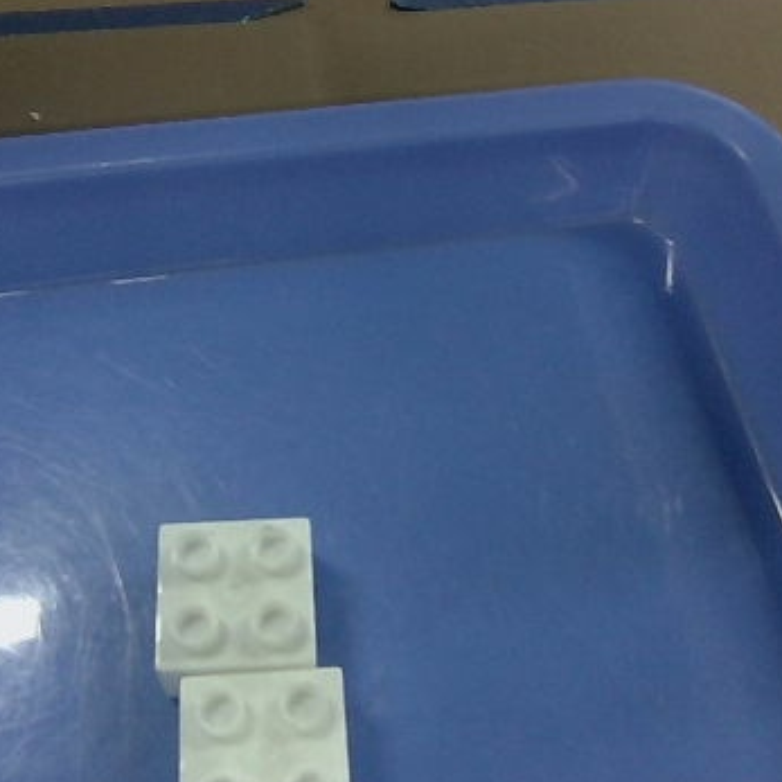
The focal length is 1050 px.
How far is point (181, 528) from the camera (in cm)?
22.3
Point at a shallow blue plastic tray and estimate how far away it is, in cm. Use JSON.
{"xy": [656, 571], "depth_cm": 24.1}
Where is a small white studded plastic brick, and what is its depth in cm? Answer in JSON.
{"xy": [262, 735], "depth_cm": 20.1}
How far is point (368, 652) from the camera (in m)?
0.230
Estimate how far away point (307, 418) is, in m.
0.258
